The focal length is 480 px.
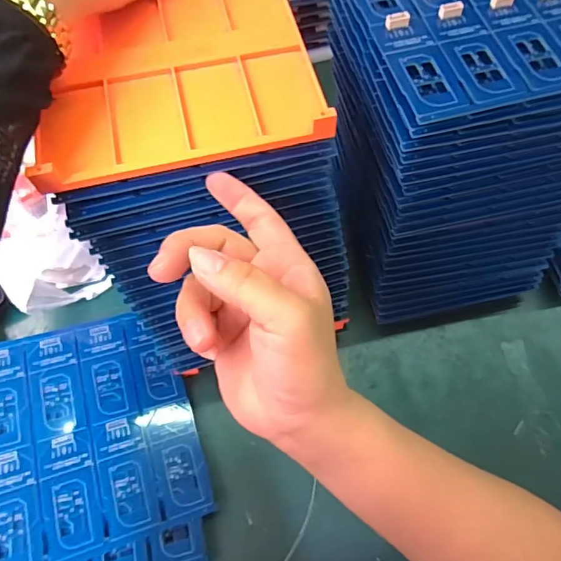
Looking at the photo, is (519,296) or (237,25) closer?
(237,25)

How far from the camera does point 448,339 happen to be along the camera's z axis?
17.75 inches

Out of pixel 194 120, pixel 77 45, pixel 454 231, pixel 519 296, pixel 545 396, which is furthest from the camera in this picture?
pixel 519 296

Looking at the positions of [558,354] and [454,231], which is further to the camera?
[558,354]

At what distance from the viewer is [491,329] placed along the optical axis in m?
0.46

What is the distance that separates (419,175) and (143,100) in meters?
0.18

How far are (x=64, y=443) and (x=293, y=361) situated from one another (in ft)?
0.91

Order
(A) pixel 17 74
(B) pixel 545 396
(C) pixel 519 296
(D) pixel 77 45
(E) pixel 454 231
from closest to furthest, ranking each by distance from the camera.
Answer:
(A) pixel 17 74, (D) pixel 77 45, (E) pixel 454 231, (B) pixel 545 396, (C) pixel 519 296

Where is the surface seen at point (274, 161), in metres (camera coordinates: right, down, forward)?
(-0.003, -0.070, 0.282)

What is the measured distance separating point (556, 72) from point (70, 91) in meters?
0.31

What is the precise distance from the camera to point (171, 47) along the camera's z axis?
30.5 centimetres

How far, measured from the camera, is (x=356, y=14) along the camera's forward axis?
35.4 cm

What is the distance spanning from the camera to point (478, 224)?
382mm

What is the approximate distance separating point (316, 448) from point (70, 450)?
0.825ft

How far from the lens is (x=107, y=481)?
0.39 metres

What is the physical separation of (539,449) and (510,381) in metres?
0.06

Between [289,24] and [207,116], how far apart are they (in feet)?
0.29

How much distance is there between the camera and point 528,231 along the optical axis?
0.40 metres

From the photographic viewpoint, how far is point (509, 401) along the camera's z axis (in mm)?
422

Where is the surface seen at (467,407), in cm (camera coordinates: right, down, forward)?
(16.9, 11.4, 41.9)

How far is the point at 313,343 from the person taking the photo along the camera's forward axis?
0.22m

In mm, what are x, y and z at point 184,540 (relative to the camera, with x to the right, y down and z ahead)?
(-74, 202, 376)

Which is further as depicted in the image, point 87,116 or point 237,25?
point 237,25
